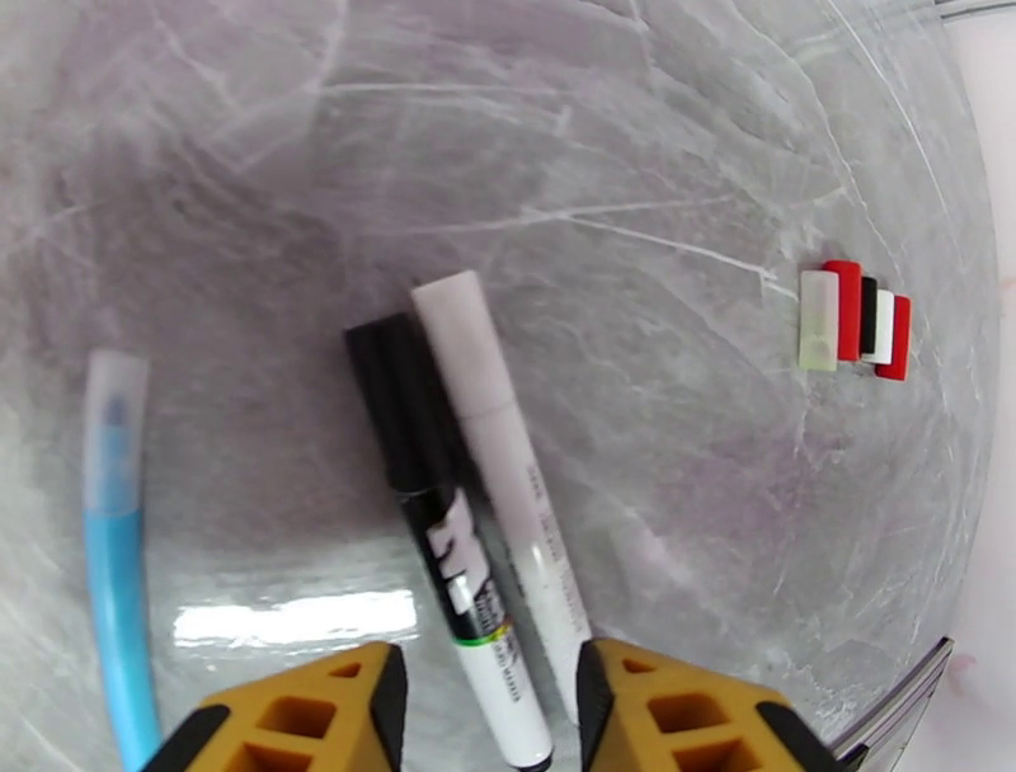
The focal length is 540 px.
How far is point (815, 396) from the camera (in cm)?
18.0
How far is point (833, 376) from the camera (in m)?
0.183
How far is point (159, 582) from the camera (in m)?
0.108
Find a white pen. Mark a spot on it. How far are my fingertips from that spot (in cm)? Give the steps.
Where the fingertips would meet: at (508, 660), depth ~ 9.0 cm
White pen: at (502, 471), depth ~ 12.2 cm
Forward = object depth - fingertip depth = 12.2 - 9.0 = 3.2 cm
Right of the fingertips ~ -0.1 cm
Down from the fingertips ~ -3.2 cm
Straight-line distance = sqrt(forward**2 + right**2 + down**2) = sqrt(3.2**2 + (-0.1)**2 + (-3.2)**2) = 4.5 cm
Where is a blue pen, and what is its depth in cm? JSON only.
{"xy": [117, 560], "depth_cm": 9.5}
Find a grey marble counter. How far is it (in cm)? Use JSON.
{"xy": [635, 153], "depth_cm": 13.9}
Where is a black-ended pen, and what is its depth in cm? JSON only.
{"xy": [426, 495], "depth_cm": 11.6}
